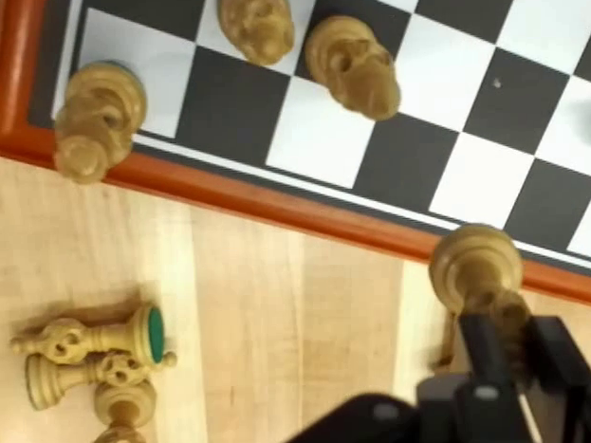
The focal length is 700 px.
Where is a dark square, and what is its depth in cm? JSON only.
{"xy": [522, 89], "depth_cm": 31.2}
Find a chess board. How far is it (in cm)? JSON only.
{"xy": [538, 34], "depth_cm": 30.1}
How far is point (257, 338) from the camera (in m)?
0.36
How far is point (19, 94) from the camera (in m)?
0.28
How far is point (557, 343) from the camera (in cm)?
15.1
